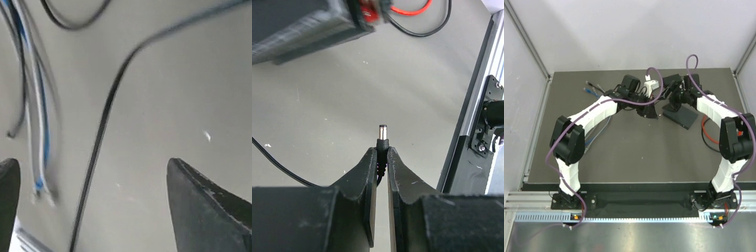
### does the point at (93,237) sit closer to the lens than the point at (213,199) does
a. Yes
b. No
b. No

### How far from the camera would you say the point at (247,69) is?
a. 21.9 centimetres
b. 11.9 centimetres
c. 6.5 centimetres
a. 21.9 centimetres

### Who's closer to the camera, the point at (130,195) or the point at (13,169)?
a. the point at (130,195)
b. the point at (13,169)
b. the point at (13,169)

